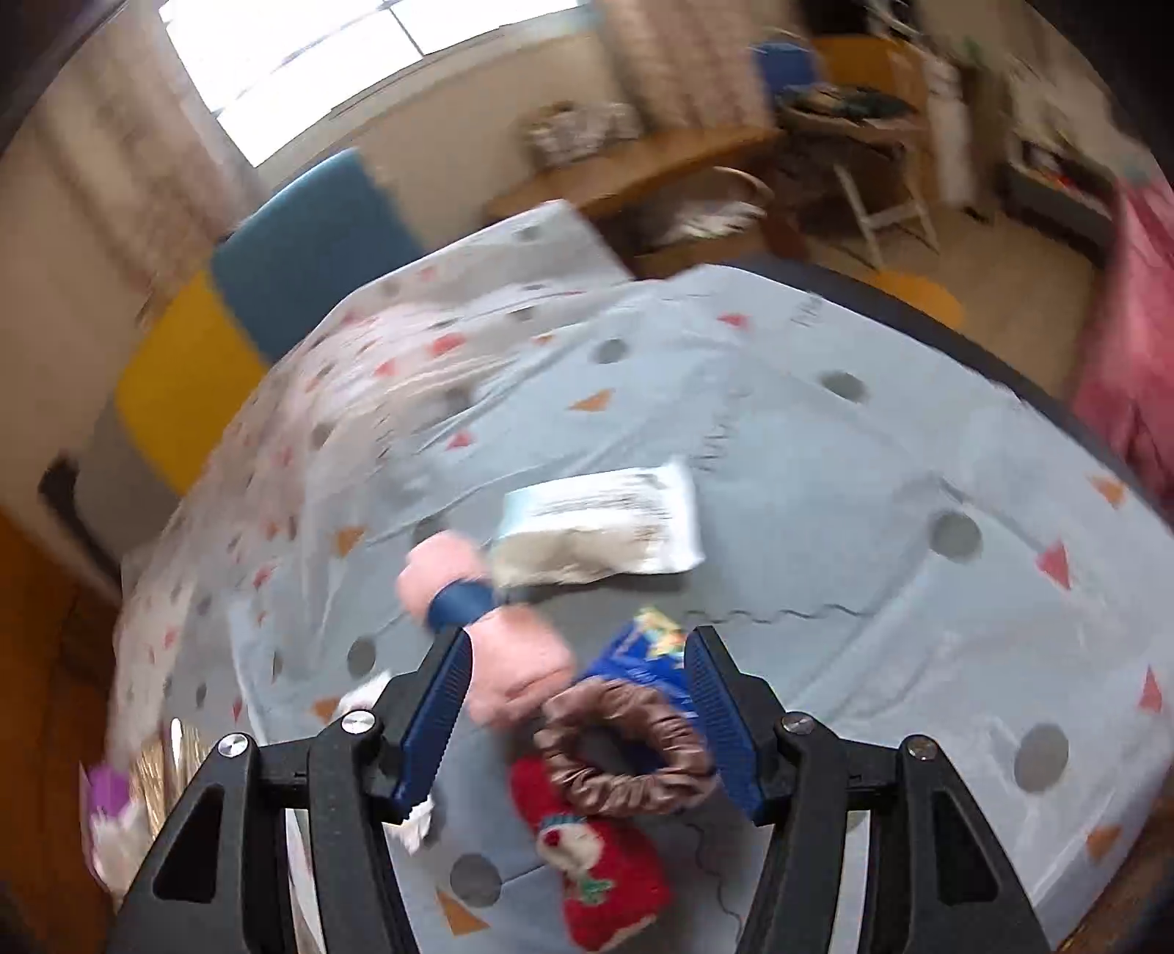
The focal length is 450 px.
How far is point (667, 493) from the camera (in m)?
0.229
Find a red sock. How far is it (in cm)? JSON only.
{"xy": [613, 879], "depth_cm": 11.7}
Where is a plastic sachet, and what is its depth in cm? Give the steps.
Location: (588, 528)
Endpoints: (494, 542), (695, 513)
Size in pixels = sqrt((695 - 494)**2 + (542 - 513)**2) = 203 px
Real size ~ 9.9 cm
Distance = focal length * real size / size in pixels = 450 * 9.9 / 203 = 21.9 cm
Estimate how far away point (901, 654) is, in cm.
15.2
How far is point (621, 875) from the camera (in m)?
0.118
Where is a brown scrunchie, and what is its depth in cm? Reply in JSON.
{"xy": [633, 710], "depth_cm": 15.3}
